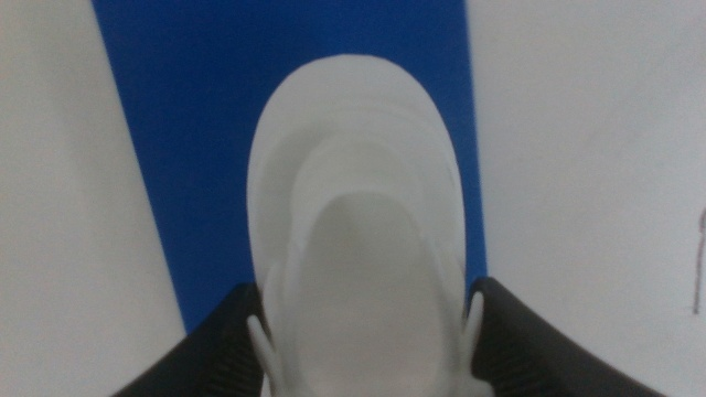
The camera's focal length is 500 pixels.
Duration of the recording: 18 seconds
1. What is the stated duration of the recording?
The stated duration of the recording is 18 seconds.
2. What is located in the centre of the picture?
A smooth, rounded white object
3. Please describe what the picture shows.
The blurry picture shows a rounded white object, with dark parts on either side of its lower end, in front of a blue area with straight edges on a pale surface.
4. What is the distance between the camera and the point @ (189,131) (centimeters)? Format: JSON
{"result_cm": 16}
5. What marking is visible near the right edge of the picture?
There is a thin, dark, slightly curved line.
